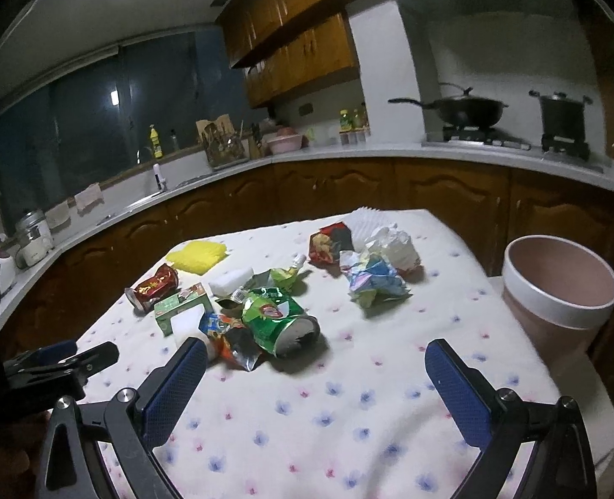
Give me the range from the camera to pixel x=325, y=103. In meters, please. ~1.736 m
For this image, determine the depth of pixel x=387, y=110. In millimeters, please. ~1143 mm
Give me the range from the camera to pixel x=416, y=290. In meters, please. ~0.301 m
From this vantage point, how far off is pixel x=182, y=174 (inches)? ~66.8 in
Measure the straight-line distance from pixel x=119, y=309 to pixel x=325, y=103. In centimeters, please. ~186.9 cm
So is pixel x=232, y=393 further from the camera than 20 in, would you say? no
